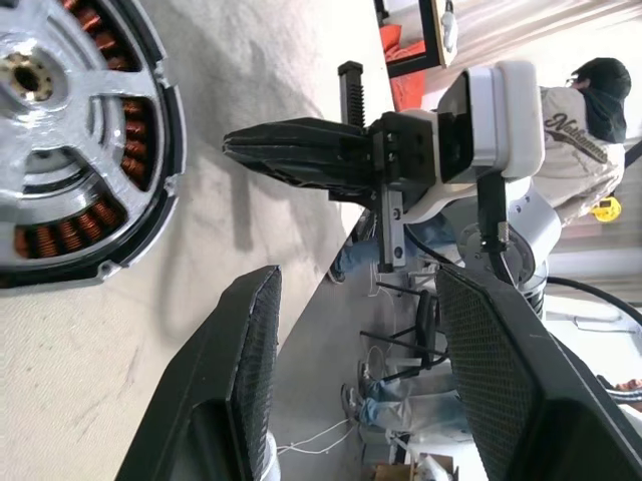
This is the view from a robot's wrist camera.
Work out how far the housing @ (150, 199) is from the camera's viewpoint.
Roughly 13.4 centimeters
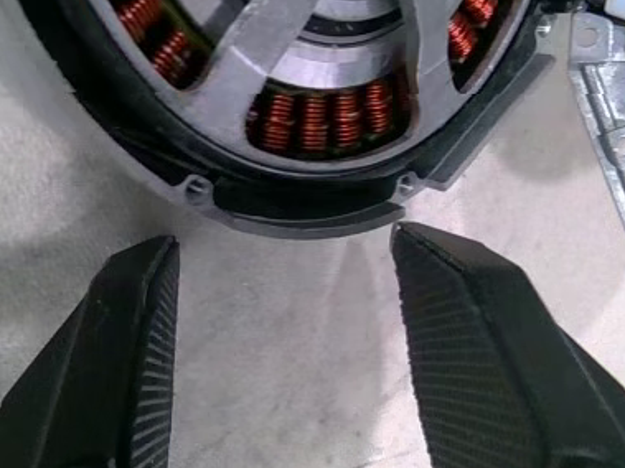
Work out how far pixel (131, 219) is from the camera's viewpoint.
Roughly 9.4 centimeters
